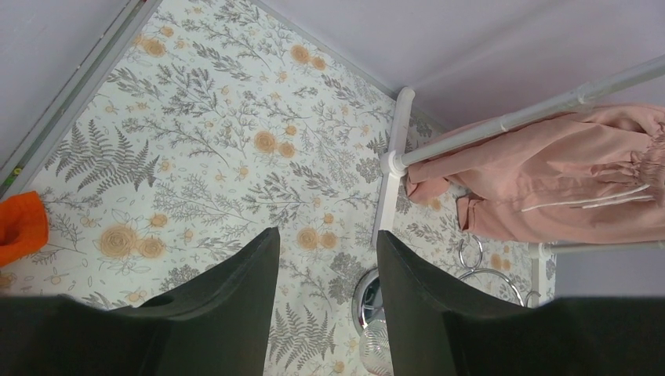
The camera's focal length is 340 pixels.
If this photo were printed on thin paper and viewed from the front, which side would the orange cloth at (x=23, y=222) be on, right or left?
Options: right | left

left

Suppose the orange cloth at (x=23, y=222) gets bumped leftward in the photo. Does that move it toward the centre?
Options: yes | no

no

